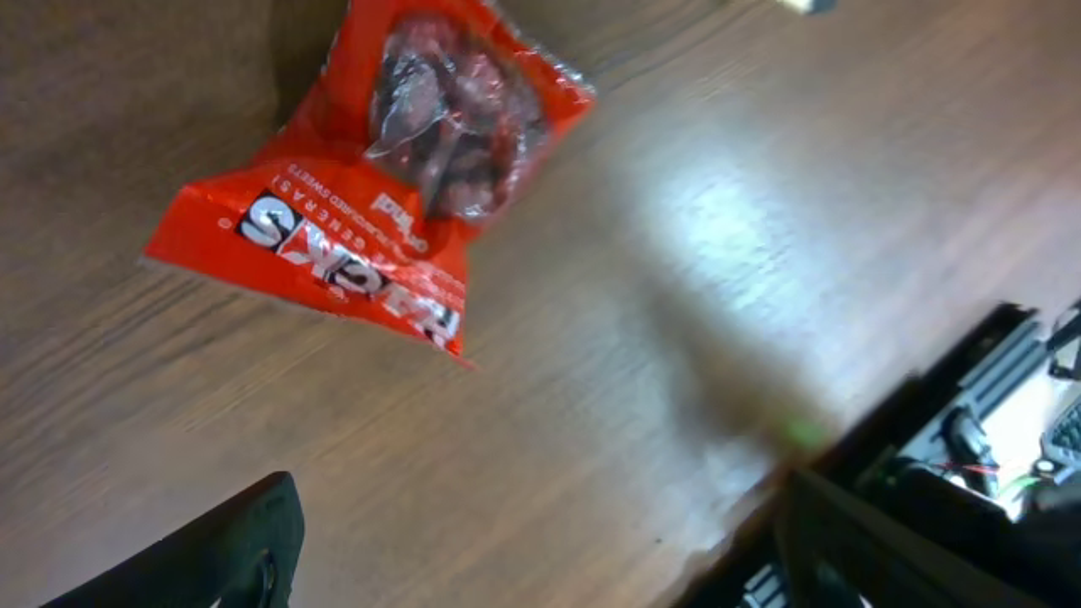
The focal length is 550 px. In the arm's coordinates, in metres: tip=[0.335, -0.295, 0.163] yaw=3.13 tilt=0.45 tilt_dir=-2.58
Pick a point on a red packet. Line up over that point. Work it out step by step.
Red packet: at (365, 186)
Going straight down, the gripper lands at: (416, 330)
Error right in the image ≈ -0.015 m
Error up in the image ≈ 0.052 m
Image right, in the arm's axes = (cos(yaw), sin(yaw)) = (cos(3.13), sin(3.13)) = (-1.000, 0.012)
Image up, in the arm's axes = (-sin(yaw), cos(yaw)) = (-0.012, -1.000)
Move = error right × image right + error up × image up = -0.015 × (-1.000, 0.012) + 0.052 × (-0.012, -1.000) = (0.014, -0.052) m
Goal = tip + move = (0.335, -0.295) + (0.014, -0.052) = (0.349, -0.347) m
Length of the move = √(0.014² + (-0.052)²) = 0.054 m
Lined up to begin with (within 0.02 m)? 0.054 ≥ 0.02, so no
